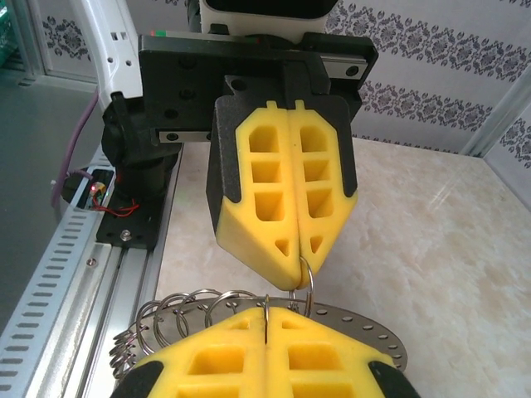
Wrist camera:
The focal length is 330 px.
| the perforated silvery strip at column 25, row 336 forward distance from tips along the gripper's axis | 6.0 inches |
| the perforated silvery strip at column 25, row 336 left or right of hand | left |
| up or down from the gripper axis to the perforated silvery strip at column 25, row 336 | down |
